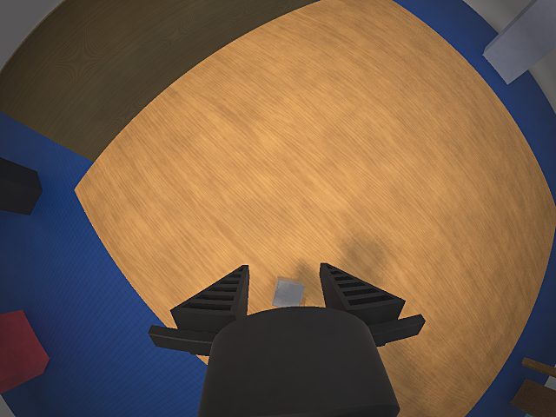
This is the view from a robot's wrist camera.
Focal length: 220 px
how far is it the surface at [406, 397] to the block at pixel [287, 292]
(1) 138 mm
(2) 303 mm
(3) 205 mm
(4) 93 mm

2

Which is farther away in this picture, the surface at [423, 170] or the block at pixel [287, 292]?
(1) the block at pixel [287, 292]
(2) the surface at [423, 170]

2

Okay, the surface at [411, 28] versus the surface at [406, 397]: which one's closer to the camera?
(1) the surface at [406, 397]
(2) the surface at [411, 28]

1

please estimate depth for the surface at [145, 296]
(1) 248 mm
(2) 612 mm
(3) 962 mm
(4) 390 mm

1

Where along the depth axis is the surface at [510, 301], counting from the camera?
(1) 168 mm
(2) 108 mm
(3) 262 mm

3

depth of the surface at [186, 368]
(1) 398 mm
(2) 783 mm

2

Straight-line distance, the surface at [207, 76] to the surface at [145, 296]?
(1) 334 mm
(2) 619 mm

1

